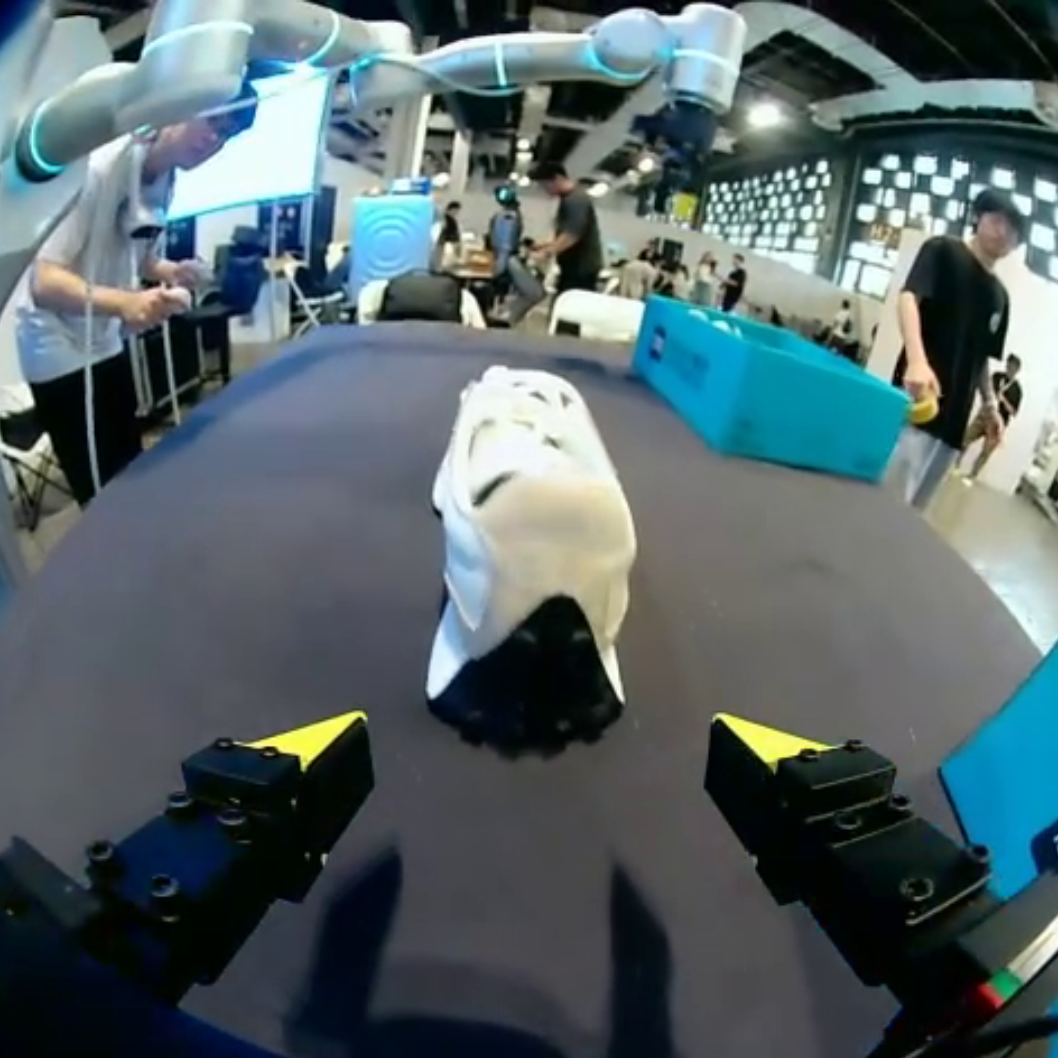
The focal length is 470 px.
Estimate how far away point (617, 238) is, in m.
5.510
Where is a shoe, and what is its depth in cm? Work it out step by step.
Position in the image: (523, 671)
Endpoints: (446, 555), (632, 561)
Size in the image = sqrt((632 - 446)**2 + (561 - 555)**2) = 186 px
True size ~ 7.3 cm
Depth = focal length * true size / size in the image = 470 * 7.3 / 186 = 18.4 cm
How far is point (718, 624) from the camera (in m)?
0.284
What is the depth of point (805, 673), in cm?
25.6
